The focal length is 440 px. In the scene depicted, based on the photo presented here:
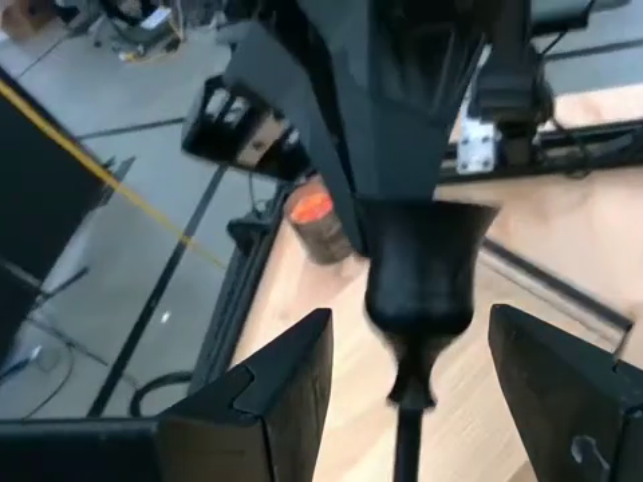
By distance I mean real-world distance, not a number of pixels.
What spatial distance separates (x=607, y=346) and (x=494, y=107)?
0.339 m

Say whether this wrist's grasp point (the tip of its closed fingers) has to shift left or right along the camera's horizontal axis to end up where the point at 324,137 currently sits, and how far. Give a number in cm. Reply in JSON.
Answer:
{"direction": "left", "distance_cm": 2.1}

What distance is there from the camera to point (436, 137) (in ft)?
0.351

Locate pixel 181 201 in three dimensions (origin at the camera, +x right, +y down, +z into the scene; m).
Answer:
(-0.748, -0.213, 2.443)

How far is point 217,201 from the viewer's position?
7.635ft

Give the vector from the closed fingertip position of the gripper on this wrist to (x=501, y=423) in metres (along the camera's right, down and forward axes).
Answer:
(0.095, 0.099, 0.161)

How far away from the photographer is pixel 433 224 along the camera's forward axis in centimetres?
9.0

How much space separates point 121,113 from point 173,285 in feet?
6.800

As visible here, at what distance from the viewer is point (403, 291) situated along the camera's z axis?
3.70 inches

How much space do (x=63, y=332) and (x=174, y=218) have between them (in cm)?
72.4

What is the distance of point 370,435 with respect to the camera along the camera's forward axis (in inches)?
11.68

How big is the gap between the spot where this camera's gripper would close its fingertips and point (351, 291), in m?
0.275

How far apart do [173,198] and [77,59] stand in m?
3.306

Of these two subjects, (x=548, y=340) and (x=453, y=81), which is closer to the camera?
(x=548, y=340)

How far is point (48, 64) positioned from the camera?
5.000 metres

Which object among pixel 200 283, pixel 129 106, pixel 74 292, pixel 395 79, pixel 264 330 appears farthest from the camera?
pixel 129 106

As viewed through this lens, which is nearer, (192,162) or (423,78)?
(423,78)

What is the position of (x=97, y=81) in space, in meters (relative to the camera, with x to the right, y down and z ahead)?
(-2.018, -1.452, 4.163)

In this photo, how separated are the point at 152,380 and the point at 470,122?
1.538 metres

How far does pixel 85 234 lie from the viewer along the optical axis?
256.6 centimetres

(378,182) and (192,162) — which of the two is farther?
(192,162)

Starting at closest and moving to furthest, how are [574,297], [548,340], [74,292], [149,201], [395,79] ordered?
[548,340], [395,79], [574,297], [74,292], [149,201]

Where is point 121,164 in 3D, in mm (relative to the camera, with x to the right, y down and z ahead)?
(-1289, -500, 2967)

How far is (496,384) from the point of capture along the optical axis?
0.934 ft

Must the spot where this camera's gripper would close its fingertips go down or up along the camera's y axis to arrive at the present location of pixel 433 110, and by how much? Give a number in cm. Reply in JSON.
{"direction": "up", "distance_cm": 5.4}

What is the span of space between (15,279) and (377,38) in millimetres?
2536

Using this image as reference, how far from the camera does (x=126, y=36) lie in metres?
4.199
